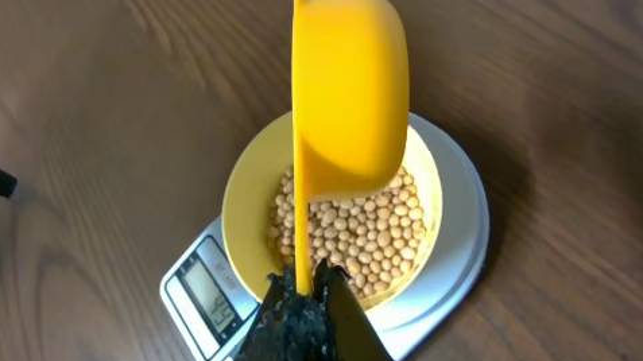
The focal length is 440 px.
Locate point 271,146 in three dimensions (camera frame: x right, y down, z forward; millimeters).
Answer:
(-30, -21, 262)

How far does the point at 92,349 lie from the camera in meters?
0.34

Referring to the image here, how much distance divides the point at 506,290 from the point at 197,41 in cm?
34.7

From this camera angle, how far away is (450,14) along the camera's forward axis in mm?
339

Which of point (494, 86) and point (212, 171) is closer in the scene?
point (494, 86)

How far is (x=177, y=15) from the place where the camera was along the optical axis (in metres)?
0.45

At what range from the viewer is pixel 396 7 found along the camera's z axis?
1.174ft

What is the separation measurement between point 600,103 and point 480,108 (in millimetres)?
70

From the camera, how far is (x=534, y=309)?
255 mm

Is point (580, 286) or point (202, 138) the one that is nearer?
point (580, 286)

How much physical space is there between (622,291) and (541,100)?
0.12 metres

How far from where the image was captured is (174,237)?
35.2 cm

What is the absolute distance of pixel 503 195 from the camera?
0.28 meters

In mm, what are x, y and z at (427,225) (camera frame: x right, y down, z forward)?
(56, 24, 239)

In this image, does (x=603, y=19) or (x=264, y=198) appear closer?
(x=264, y=198)

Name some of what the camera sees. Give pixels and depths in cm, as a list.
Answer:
- pale yellow bowl [248, 183]: 25.9 cm
- yellow scoop [355, 89]: 9.8 cm

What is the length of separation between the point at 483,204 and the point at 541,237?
1.67 inches

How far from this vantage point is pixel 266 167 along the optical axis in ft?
0.87
